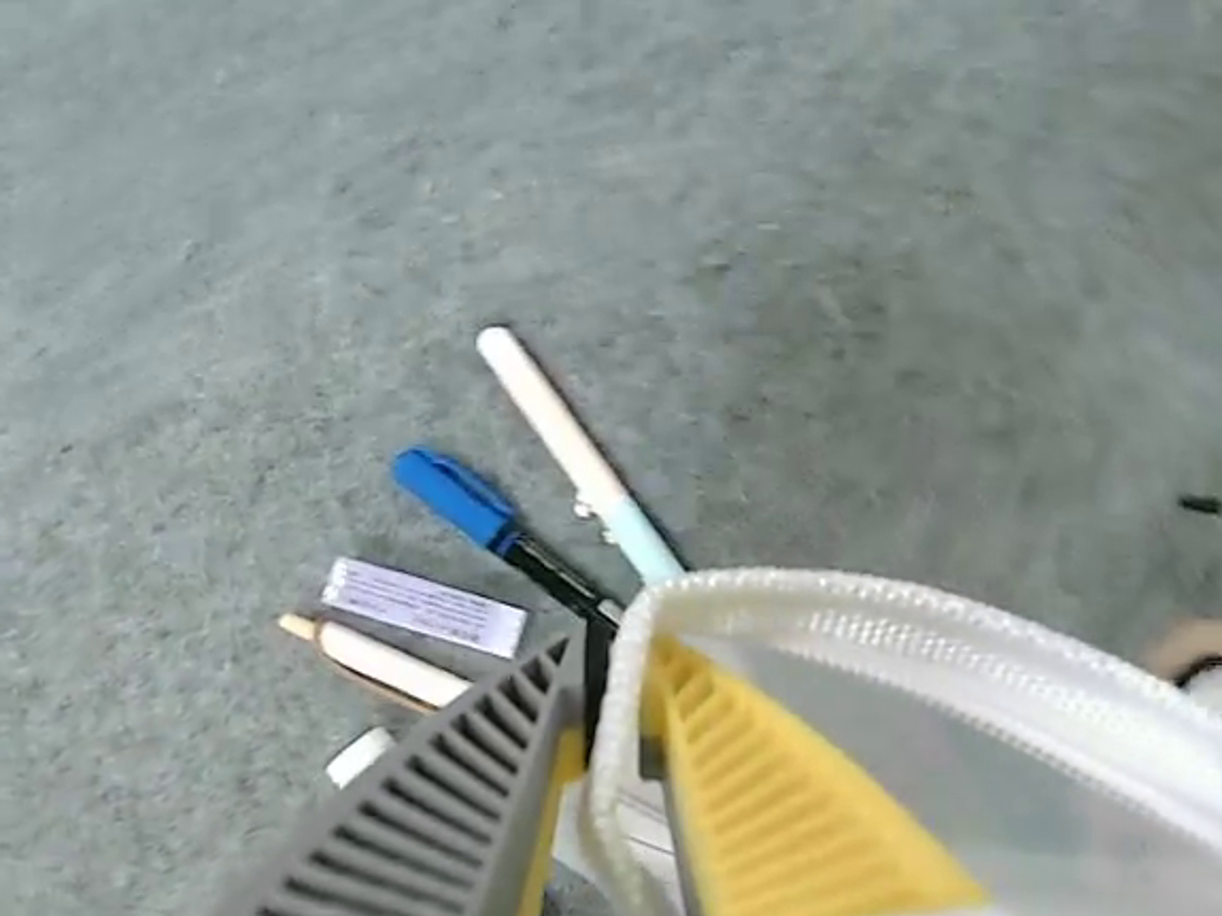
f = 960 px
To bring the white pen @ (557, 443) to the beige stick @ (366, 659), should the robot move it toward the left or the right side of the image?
left

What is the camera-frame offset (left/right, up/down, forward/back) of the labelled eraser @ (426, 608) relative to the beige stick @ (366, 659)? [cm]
right by 1.6 centimetres / up by 1.4 centimetres / forward by 0.4 centimetres

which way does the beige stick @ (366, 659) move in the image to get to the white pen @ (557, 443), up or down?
up

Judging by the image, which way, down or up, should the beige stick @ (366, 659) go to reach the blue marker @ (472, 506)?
up

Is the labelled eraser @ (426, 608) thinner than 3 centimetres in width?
yep

